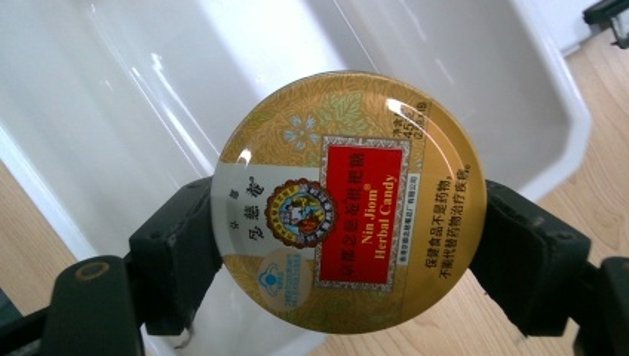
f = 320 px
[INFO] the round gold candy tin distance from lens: 7.9 centimeters
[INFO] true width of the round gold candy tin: 6.8 centimeters
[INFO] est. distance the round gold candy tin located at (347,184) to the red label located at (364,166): 0.6 centimeters
